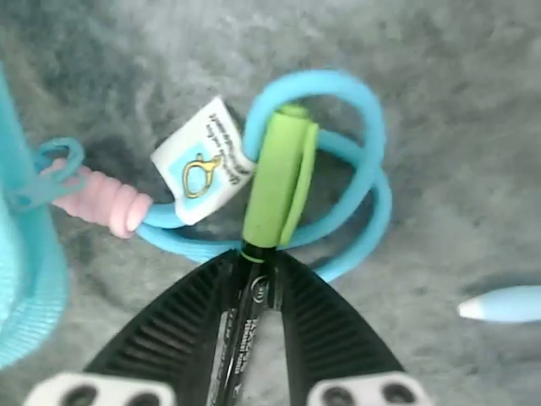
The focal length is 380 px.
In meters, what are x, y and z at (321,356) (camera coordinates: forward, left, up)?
(0.087, -0.010, -0.035)

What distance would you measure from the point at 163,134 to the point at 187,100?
1.4 cm

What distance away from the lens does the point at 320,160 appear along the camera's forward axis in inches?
4.75

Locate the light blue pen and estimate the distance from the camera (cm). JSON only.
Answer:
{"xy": [503, 305], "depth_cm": 12.5}

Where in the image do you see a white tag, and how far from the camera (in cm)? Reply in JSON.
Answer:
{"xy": [204, 161], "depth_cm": 11.8}

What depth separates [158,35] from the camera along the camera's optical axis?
4.47 inches

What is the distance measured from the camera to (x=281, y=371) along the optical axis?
146mm

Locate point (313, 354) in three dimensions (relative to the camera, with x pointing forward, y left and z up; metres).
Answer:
(0.088, -0.008, -0.035)

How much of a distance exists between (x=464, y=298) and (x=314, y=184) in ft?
0.213

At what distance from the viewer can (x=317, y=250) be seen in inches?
5.12

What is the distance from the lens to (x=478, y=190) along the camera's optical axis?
0.120m

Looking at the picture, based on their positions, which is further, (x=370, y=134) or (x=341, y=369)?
(x=370, y=134)

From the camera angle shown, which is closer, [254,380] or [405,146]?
[405,146]

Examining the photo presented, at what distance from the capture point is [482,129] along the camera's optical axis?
0.114 meters

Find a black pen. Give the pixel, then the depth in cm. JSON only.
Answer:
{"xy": [275, 181], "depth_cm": 11.0}

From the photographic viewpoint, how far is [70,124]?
0.124 metres

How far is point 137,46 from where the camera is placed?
0.115 meters

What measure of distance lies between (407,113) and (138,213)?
8.9 cm

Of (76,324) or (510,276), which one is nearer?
(510,276)
